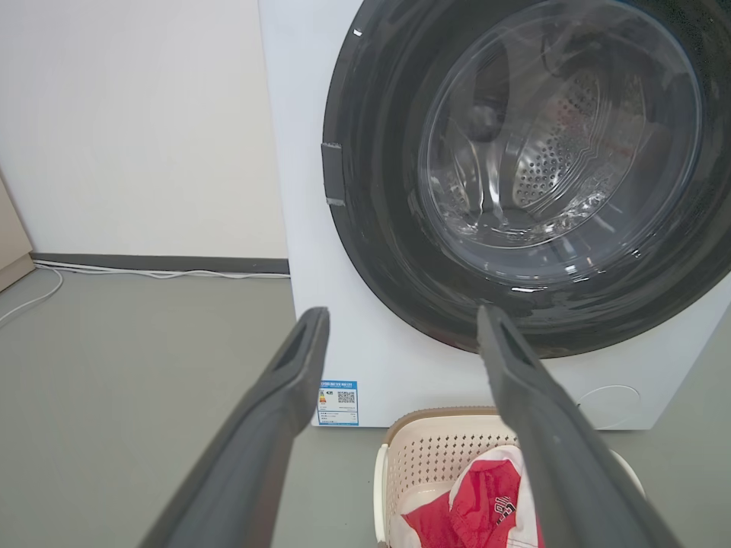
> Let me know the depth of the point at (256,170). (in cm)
100.8 centimeters
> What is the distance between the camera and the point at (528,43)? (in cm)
34.5 centimeters
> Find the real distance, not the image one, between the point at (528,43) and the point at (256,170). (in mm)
800 millimeters
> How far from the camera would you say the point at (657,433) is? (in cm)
62.4 centimeters
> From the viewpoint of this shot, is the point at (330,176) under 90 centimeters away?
yep
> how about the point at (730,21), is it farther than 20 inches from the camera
nope
